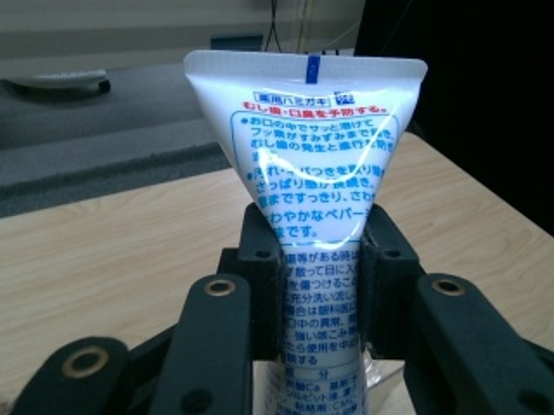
Q: Checking: how far is the white toothpaste tube near (310,173) from my camera right now?
A: approx. 9.3 cm
Q: Check whether the distance from the camera to the spot at (255,18) exceeds 300 cm. Reply YES or NO.
A: NO
Q: From where this photo was taken, how far away is the spot at (44,218)?
A: approx. 38.6 cm
Q: If I'm looking through this camera, how far away is the spot at (494,197)?
A: approx. 51.6 cm
